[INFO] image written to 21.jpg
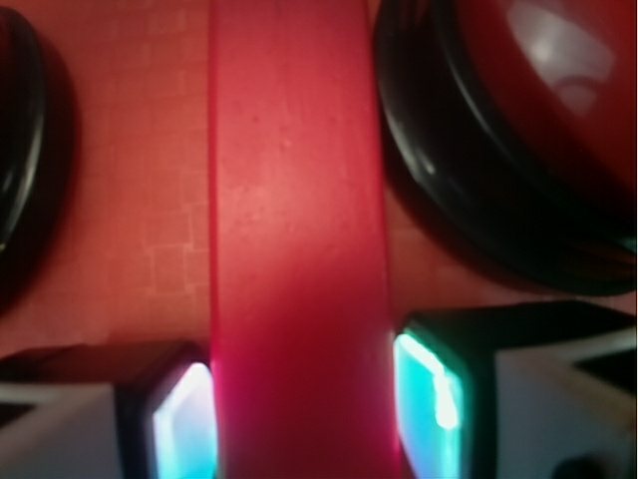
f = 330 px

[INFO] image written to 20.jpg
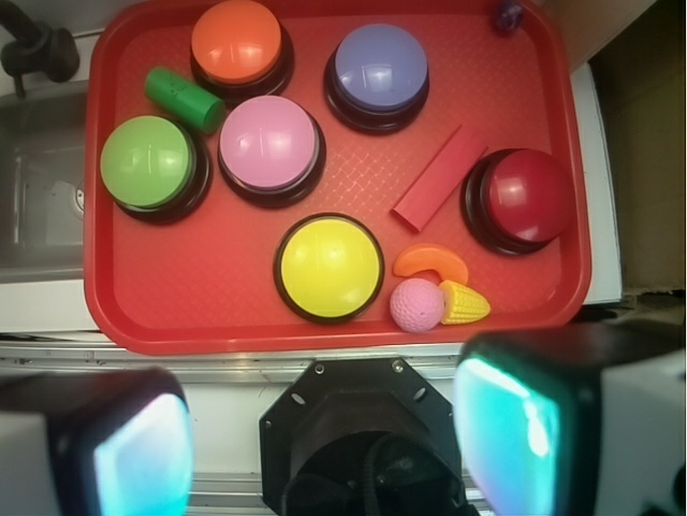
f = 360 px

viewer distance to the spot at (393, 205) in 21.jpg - 7 centimeters
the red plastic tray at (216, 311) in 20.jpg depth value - 28 centimeters
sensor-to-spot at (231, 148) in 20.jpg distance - 26 centimeters
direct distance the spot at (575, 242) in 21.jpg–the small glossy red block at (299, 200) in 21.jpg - 4 centimeters
